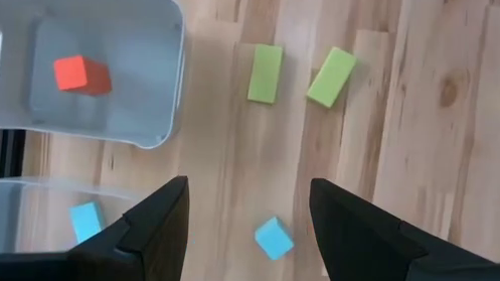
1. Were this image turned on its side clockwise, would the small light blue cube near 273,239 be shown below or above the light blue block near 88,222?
Below.
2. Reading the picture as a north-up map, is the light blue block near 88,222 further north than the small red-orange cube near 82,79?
No.
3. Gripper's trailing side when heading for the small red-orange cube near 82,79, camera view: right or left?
Right.
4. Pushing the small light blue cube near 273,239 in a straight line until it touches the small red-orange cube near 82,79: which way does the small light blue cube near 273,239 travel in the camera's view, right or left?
Left.
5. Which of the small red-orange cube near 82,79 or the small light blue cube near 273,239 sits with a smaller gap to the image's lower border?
The small light blue cube.
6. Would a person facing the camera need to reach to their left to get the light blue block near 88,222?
No.
